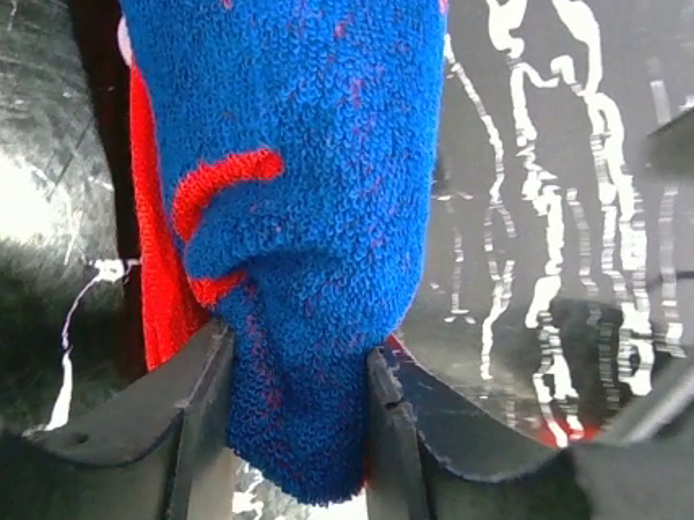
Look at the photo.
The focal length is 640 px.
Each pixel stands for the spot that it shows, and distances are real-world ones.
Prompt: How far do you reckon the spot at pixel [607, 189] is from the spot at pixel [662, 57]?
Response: 2.9 in

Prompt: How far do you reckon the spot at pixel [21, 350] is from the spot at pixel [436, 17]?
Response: 4.2 in

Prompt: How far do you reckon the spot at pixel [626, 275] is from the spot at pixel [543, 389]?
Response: 2.9 in

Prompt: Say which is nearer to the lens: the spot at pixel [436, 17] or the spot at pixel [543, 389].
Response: the spot at pixel [436, 17]

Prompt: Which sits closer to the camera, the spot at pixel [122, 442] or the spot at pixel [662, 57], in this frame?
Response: the spot at pixel [122, 442]

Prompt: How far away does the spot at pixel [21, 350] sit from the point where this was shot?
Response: 5.1 in

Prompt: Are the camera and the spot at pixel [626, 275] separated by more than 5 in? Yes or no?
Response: yes

